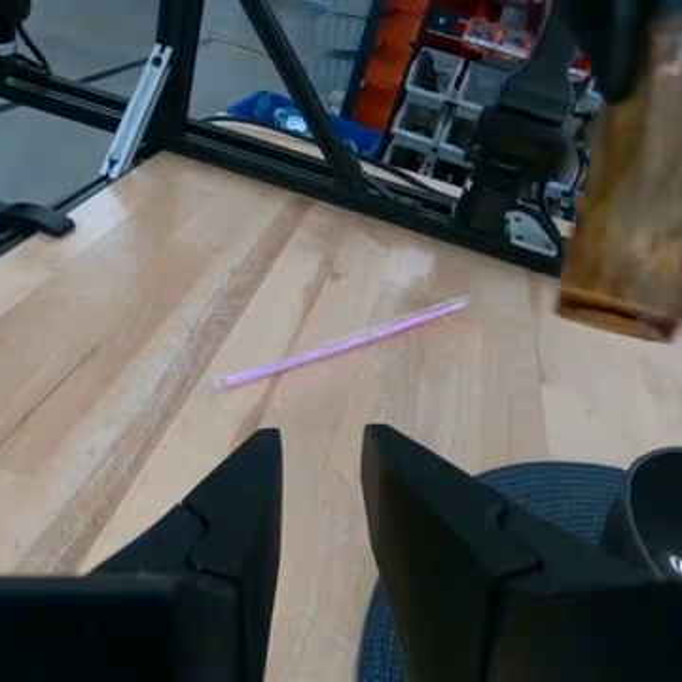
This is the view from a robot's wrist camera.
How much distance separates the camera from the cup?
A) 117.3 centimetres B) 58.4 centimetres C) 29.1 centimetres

C

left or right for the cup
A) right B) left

A

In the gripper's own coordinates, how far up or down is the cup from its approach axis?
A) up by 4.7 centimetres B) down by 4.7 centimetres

A

